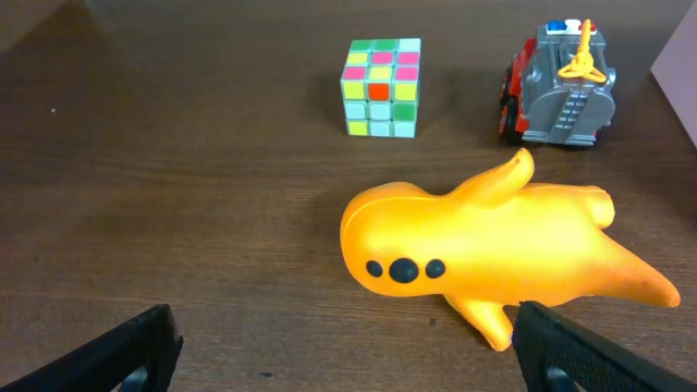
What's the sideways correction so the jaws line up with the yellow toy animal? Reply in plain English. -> For the yellow toy animal: 0.071 meters to the right.
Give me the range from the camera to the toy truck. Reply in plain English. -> Its depth is about 0.219 meters.
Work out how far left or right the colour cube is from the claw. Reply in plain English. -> 0.026 meters to the right, roughly.
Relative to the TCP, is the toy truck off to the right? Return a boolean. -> true
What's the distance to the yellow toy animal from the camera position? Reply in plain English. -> Estimated at 0.166 meters.
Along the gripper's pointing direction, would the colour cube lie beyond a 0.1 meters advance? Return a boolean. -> true
